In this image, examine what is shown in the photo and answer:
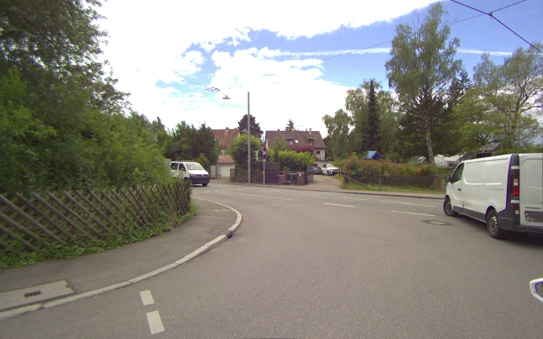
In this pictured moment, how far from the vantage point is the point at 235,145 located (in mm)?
27670

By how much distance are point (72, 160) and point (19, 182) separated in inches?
38.8

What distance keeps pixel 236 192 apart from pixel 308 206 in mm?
6518

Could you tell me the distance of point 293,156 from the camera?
28.8m

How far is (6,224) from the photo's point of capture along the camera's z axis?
4.46m

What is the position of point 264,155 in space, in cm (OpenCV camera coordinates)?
(-84, -146, 2616)

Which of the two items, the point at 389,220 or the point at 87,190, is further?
the point at 389,220

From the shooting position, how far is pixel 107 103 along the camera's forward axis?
15.1 m

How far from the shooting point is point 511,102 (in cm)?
3343

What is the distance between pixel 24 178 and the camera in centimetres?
488

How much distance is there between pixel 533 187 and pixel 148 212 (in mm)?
8255

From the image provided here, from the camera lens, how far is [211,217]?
8.37m

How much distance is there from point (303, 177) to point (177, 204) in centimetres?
1891

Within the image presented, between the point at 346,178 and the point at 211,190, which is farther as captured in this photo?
the point at 346,178

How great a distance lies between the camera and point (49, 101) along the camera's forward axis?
6.78 metres

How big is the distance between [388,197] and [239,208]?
866 cm

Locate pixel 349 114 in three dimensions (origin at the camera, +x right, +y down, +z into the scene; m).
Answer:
(13.08, -9.51, 48.28)

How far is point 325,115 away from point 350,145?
8090 millimetres

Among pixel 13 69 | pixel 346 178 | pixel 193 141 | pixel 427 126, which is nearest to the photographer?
pixel 13 69

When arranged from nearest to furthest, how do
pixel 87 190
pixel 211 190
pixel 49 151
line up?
pixel 49 151, pixel 87 190, pixel 211 190

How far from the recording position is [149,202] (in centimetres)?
686

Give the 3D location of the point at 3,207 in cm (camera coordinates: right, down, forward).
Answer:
(-411, 53, 423)

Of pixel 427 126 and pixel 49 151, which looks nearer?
pixel 49 151
